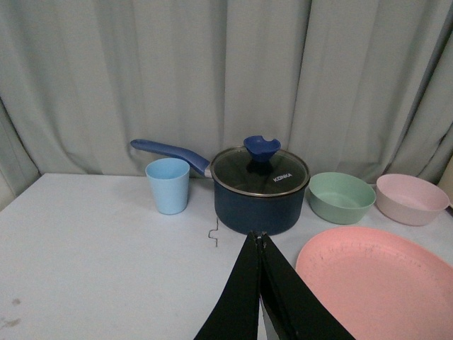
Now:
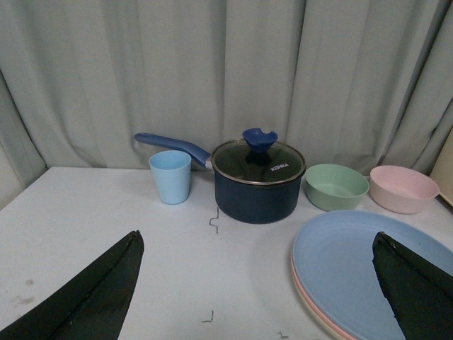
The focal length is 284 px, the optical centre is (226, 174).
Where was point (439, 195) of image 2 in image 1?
[449, 207]
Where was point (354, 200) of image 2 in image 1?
[359, 211]
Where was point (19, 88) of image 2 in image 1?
[9, 92]
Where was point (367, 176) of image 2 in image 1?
[373, 185]
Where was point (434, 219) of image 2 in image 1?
[444, 231]
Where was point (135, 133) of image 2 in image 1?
[131, 139]
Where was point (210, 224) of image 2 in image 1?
[209, 236]
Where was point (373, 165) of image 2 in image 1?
[379, 173]
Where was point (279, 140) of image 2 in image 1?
[281, 148]
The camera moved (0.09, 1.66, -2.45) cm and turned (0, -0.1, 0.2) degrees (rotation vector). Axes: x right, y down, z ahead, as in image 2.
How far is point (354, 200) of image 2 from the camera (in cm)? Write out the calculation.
In image 1: (359, 211)
Lens distortion: small
Without the rotation = (359, 211) rotated by (0, 0.1, -0.2) degrees = (360, 211)
Disparity in y = 211 - 200 = 11 px
Pixels from centre = 211 - 174 = 37 px
Depth = (focal length · move down - pixels from centre · move ahead) / disparity = (284 · 1.66 - 37 · (-2.45)) / 11 = (471.44 - (-90.65)) / 11 = 562.09 / 11 = 51.1 cm
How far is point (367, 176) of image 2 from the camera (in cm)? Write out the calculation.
In image 1: (373, 185)
Lens distortion: small
Without the rotation = (373, 185) rotated by (0, 0.1, -0.2) degrees = (374, 184)
Disparity in y = 184 - 176 = 8 px, too small to triangulate
Depth ≈ 62.2 cm
